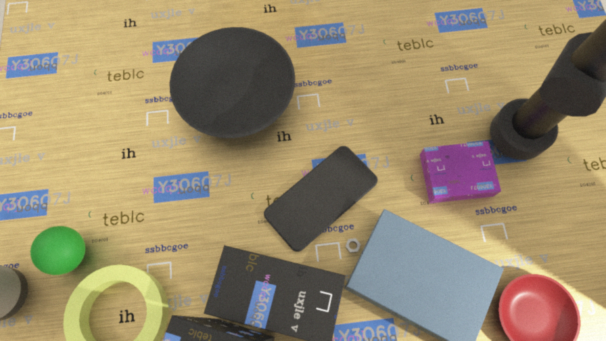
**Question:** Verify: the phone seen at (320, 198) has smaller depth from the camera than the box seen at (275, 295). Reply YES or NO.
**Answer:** NO

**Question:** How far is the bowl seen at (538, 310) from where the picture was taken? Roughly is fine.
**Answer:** 0.53 metres

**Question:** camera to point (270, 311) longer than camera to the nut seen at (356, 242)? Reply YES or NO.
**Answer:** NO

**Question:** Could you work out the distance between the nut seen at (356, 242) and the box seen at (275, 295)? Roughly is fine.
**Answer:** 0.13 metres

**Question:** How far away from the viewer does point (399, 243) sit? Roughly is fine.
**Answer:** 0.52 metres

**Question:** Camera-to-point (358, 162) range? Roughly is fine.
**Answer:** 0.58 metres

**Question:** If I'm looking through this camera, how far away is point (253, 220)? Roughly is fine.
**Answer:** 0.57 metres

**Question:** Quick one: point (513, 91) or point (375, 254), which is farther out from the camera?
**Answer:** point (513, 91)

